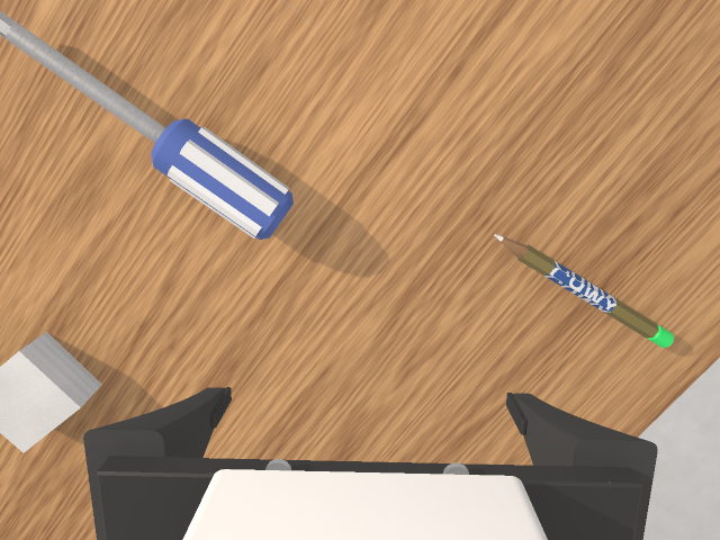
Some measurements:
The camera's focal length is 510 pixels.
Q1. How far in front of the tool tip does the screwdriver at (179, 147) sit along the tool axis, ignoring sideways offset?
A1. Around 63 mm

Q2. How far in front of the tool tip does the block at (41, 390) sit along the tool axis, ignoring sideways offset?
A2. Around 68 mm

Q3. How far in front of the tool tip does the pencil at (588, 291) sit along the tool axis, ignoring sideways offset?
A3. Around 92 mm

Q4. How far in front of the tool tip does the surface at (493, 0) sit along the tool axis, ignoring sideways offset?
A4. Around 92 mm

Q5. How far in front of the tool tip does the surface at (556, 228) sit along the tool axis, ignoring sideways offset?
A5. Around 98 mm

Q6. How far in front of the tool tip does the surface at (21, 206) sit along the tool axis, ignoring sideways offset?
A6. Around 85 mm

Q7. For alignment with the screwdriver at (179, 147), is a left correction of the hand required?
A7. Yes

